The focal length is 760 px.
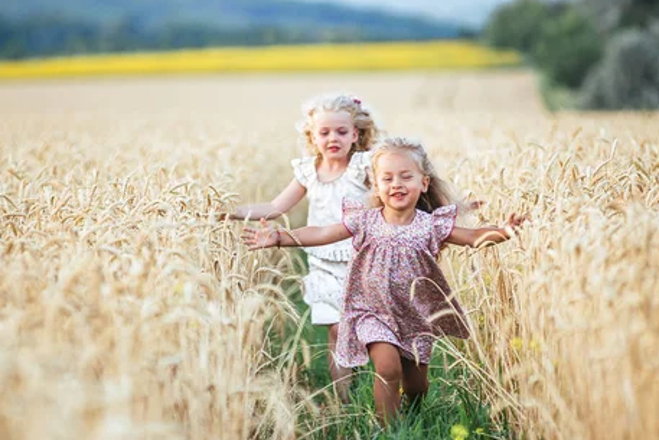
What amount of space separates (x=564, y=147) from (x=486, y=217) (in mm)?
2487

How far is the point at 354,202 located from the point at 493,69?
63.2 metres

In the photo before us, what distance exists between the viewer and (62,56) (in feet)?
212

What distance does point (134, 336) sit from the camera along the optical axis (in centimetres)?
255

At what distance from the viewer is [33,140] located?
9.75m

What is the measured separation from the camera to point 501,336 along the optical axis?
4.04 m

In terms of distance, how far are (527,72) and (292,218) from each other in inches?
2276

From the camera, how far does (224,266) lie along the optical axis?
3.88m

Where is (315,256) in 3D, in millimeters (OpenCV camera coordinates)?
(-94, 234, 4950)

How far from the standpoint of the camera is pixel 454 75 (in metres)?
55.1

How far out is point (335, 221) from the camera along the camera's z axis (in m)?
4.87

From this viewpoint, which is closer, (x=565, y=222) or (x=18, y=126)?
(x=565, y=222)

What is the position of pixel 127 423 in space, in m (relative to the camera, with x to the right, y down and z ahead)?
(-0.55, 0.55, 2.04)

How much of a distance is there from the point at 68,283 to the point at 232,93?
127ft

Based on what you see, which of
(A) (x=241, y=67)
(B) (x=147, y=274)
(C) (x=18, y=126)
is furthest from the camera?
(A) (x=241, y=67)

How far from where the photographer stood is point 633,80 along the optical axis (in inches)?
1676

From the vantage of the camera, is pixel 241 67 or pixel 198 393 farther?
pixel 241 67

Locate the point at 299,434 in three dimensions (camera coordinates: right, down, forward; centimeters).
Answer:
(-16, 113, 399)

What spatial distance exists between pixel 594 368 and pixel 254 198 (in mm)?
4920

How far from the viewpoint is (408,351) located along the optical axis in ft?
12.9

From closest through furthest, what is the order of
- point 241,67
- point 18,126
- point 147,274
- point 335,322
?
point 147,274 < point 335,322 < point 18,126 < point 241,67

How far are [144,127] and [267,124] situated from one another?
267cm
